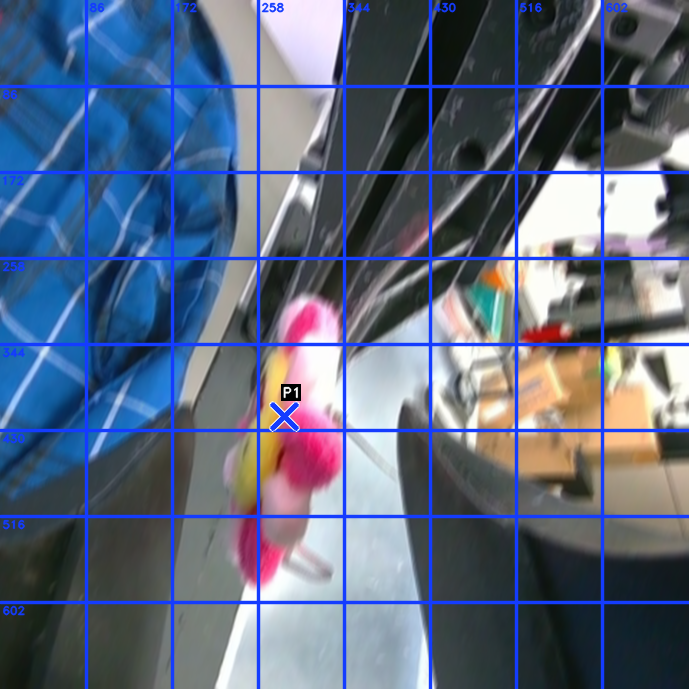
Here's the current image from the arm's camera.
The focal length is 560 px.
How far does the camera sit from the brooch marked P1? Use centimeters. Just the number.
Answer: 11.4
